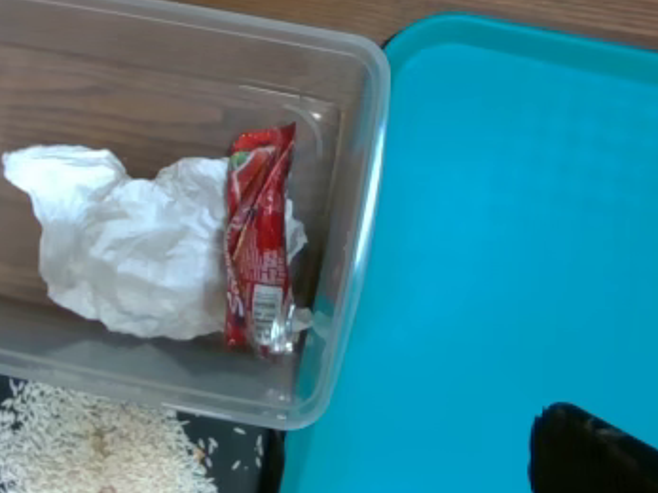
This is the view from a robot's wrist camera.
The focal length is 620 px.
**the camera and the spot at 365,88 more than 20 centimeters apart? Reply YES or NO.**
YES

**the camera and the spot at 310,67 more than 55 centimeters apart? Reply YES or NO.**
NO

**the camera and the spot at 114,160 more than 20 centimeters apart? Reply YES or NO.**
YES

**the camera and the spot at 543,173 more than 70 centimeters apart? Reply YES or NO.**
NO

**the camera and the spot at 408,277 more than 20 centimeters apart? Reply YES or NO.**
YES

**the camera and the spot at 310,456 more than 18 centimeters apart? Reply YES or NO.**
YES

